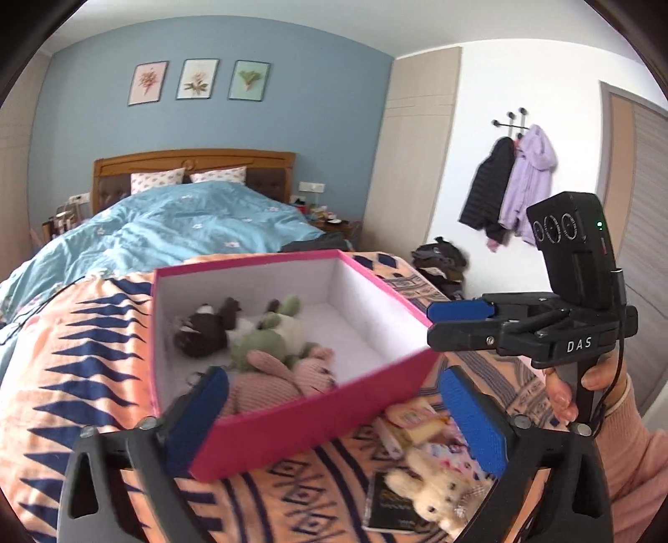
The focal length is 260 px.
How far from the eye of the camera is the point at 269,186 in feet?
6.372

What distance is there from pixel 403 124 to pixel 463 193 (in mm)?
922

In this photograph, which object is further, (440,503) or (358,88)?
(358,88)

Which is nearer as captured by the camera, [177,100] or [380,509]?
[380,509]

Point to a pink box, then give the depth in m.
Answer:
(292, 422), 0.177 m

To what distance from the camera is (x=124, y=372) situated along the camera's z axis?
235 mm

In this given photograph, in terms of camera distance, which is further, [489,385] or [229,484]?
[489,385]

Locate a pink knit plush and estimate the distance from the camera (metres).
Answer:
[284,376], 0.242 metres

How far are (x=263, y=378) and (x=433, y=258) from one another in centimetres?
158.4

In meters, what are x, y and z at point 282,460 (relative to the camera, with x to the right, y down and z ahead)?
(-0.054, 0.164, 0.214)

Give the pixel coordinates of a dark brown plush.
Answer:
(200, 329)

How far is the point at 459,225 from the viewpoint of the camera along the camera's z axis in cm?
164.0

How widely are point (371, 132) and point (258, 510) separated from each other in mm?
2698

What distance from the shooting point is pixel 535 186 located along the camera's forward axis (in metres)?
1.024

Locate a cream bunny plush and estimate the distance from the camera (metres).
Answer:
[434,492], 0.160 metres

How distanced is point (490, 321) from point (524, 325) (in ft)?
0.074

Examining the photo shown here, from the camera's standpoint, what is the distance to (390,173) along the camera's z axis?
215.5cm

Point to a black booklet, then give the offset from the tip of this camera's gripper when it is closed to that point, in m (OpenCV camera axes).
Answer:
[388, 509], offset (0.046, 0.156, 0.036)

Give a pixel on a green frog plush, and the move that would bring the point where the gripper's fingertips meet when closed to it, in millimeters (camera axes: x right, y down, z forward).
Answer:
[267,338], offset (-78, 16, 153)

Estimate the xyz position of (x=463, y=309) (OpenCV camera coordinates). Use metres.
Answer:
(0.103, 0.012, 0.191)

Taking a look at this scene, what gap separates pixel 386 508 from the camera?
0.168 metres

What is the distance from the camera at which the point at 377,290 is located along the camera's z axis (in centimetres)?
36.4

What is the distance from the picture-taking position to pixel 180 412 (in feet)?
0.228
